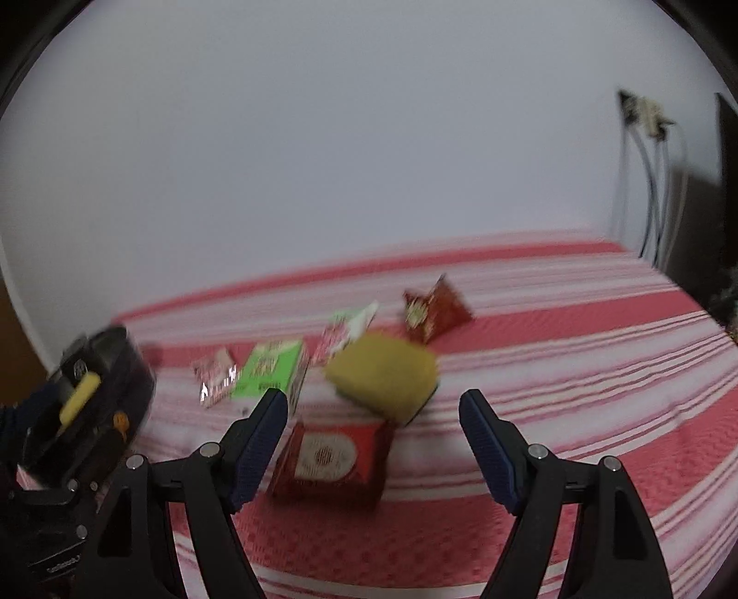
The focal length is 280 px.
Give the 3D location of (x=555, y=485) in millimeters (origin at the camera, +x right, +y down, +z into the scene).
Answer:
(48, 42, 55)

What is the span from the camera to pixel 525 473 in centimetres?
6.5

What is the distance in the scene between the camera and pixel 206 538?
0.041 m

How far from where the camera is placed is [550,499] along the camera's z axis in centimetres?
5.1

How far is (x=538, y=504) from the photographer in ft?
0.166

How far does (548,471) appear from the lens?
0.061 meters

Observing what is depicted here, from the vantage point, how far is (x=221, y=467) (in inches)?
2.66

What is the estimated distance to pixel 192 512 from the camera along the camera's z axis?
1.84 inches

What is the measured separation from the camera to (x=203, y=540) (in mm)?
40

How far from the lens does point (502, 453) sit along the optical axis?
74mm
